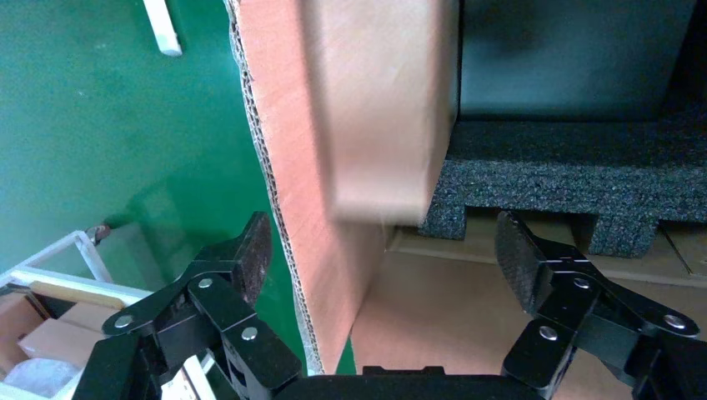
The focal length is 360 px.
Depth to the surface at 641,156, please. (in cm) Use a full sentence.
The surface at 641,156 appears at a camera distance of 24.4 cm.

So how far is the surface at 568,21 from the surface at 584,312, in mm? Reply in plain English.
Straight-line distance, the surface at 568,21 to the surface at 584,312: 267 mm.

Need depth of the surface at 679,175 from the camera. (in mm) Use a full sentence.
In camera coordinates, the surface at 679,175 has a depth of 228 mm.

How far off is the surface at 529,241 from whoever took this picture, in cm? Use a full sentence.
The surface at 529,241 sits 13.3 cm from the camera.

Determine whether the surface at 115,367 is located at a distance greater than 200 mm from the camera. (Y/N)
N.

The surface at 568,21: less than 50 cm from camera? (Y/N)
Y.

